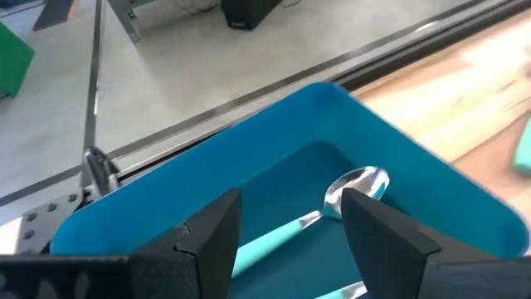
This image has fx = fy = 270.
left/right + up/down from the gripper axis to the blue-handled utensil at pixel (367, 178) 3.0 inches to the right, 1.8 inches down.
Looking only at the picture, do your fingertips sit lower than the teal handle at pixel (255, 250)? No.
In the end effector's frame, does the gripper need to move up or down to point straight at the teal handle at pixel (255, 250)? Down.
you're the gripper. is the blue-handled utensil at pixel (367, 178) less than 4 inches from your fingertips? No.
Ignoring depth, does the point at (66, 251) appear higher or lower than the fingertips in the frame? Lower.
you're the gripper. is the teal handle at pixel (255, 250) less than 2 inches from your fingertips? No.
